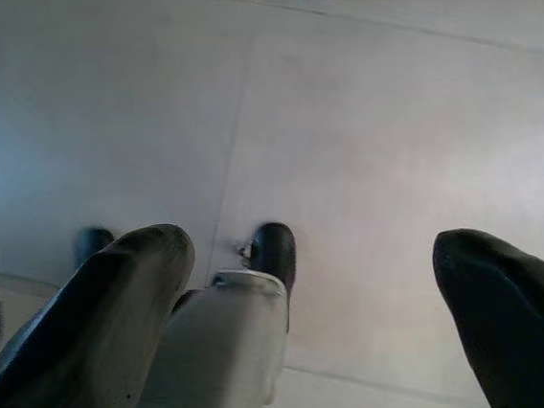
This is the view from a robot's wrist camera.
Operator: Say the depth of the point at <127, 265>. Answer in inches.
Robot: 2.9 inches
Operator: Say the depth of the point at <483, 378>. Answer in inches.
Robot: 3.2 inches
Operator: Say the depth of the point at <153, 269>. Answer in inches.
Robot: 3.2 inches
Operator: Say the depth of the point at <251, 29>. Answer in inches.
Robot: 23.7 inches
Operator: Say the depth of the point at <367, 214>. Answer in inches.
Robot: 24.1 inches
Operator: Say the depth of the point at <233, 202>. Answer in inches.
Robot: 25.0 inches
